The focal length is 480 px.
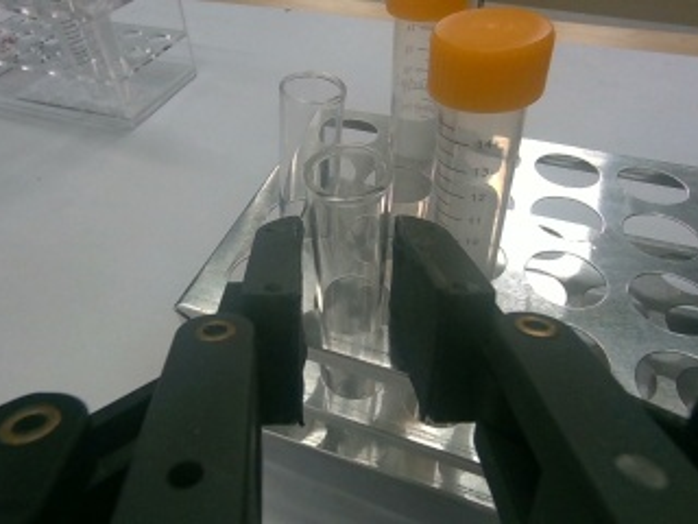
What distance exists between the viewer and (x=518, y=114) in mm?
88

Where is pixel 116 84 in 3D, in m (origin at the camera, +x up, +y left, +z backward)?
(0.110, 0.144, -0.282)

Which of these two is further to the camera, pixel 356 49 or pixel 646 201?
pixel 356 49

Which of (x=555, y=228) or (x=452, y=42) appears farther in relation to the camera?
(x=555, y=228)

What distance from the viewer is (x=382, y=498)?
154 millimetres

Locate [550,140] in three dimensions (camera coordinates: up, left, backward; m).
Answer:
(0.073, -0.120, -0.294)

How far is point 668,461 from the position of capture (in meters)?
0.05

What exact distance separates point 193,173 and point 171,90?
0.322ft

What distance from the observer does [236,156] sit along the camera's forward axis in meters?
0.28

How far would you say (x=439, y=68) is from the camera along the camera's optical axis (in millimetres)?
85

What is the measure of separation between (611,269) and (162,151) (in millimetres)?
252

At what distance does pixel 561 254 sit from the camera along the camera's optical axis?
0.409ft

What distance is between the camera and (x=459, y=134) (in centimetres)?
9.2

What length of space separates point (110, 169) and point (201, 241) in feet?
0.30

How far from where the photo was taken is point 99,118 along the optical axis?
0.31m

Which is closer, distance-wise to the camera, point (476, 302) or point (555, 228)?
point (476, 302)

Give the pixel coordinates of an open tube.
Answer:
(350, 267)

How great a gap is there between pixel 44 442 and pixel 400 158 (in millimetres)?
126
